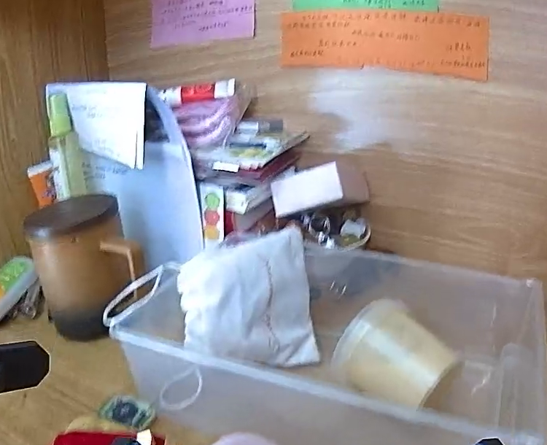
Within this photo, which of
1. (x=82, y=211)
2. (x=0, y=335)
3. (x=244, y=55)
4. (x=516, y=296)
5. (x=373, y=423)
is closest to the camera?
(x=373, y=423)

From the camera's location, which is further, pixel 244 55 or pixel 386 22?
pixel 244 55

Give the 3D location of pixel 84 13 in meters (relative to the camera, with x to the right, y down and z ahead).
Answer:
(-0.249, -0.291, 0.519)

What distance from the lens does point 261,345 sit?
1.038ft

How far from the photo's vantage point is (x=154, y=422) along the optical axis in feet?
0.932

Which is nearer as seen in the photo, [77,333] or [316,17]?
[77,333]

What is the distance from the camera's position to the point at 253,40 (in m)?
0.474

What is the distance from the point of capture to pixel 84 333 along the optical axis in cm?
37.6

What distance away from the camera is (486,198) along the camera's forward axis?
16.07 inches

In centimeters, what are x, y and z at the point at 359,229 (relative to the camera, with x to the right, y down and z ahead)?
(8.3, 0.6, 43.1)

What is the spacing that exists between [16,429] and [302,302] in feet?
0.815

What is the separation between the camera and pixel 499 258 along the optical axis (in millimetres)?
417

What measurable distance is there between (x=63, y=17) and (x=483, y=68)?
0.484 meters

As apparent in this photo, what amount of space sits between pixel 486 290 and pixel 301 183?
0.640 feet

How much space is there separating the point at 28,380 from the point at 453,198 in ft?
1.305

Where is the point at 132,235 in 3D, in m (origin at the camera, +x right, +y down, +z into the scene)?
(-0.154, 0.009, 0.480)

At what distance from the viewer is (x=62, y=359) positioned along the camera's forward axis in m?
0.359

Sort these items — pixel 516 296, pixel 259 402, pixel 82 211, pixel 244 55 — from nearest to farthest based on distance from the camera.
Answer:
pixel 259 402 → pixel 516 296 → pixel 82 211 → pixel 244 55

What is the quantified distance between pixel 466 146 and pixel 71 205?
1.219ft

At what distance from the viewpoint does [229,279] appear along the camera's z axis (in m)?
0.312

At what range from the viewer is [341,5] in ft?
1.357

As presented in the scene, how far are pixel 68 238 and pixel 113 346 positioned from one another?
0.107m

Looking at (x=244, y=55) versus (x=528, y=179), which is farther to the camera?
(x=244, y=55)
